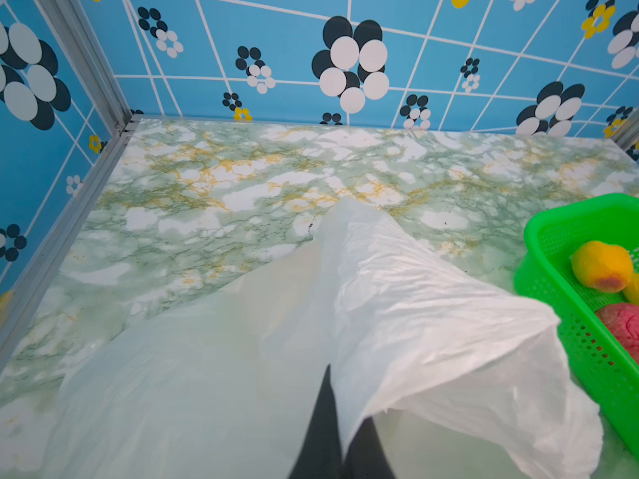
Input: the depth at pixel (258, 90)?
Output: 554 millimeters
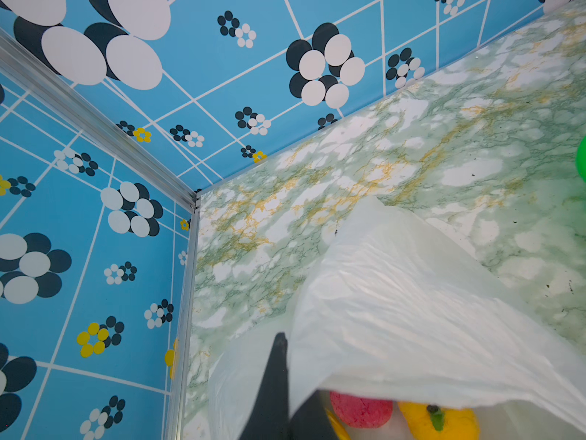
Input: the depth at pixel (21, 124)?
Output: 382 millimeters
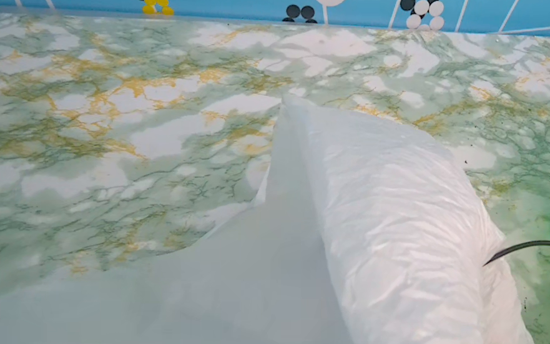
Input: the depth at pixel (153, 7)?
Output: 635 millimeters
